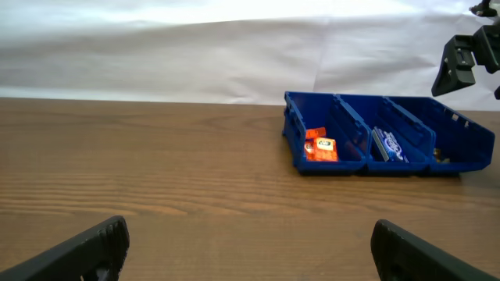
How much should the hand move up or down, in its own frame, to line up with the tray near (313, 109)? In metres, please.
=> 0.093 metres down
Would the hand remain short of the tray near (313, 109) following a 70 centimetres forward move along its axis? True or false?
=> False
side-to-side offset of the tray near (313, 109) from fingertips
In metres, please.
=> 0.109 metres to the right
